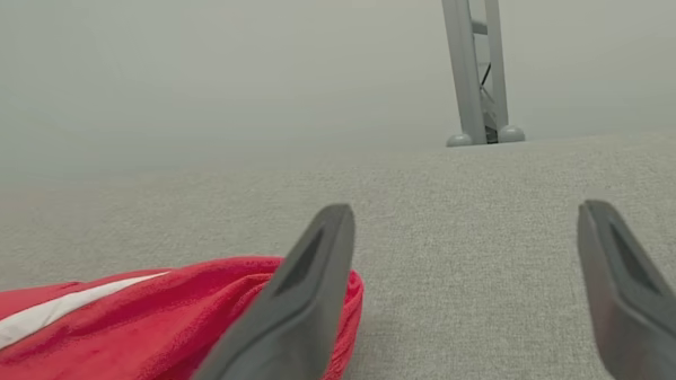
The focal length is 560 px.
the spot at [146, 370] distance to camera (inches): 11.1
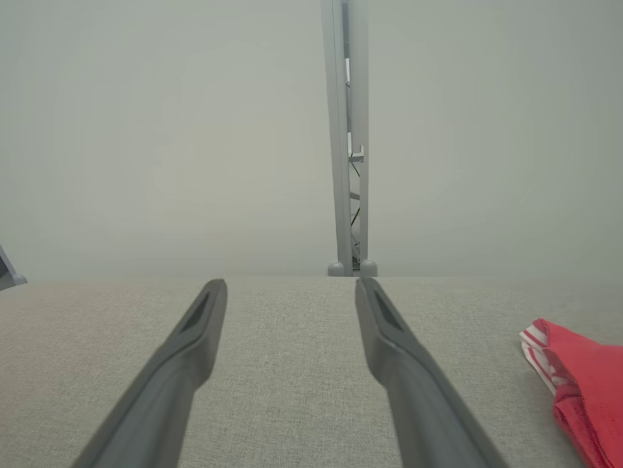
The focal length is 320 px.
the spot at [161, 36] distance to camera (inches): 24.2
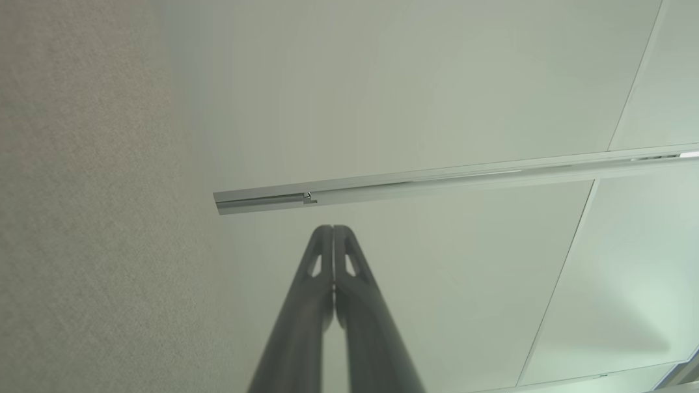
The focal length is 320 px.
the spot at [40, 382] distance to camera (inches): 5.5
